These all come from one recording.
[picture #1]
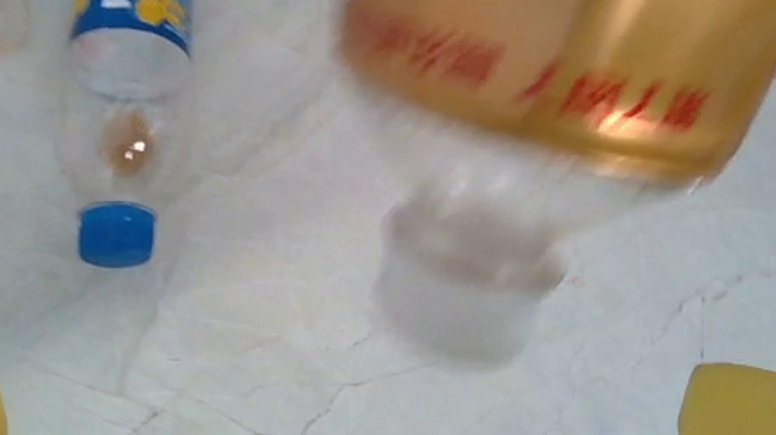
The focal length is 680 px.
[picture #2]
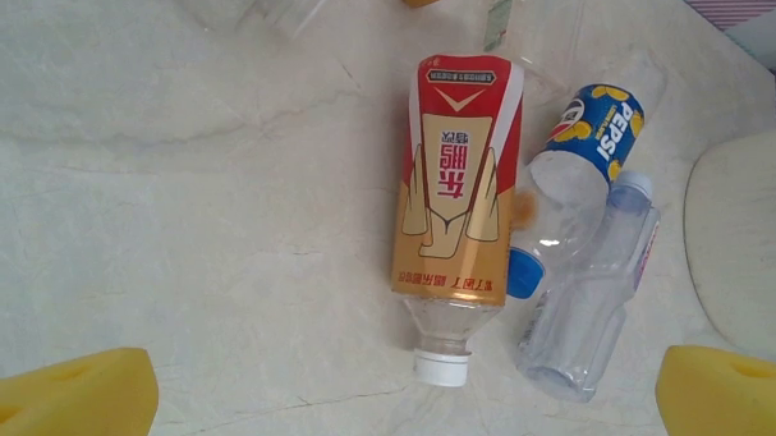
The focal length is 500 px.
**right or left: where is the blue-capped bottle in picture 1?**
left

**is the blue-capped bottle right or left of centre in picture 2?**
right

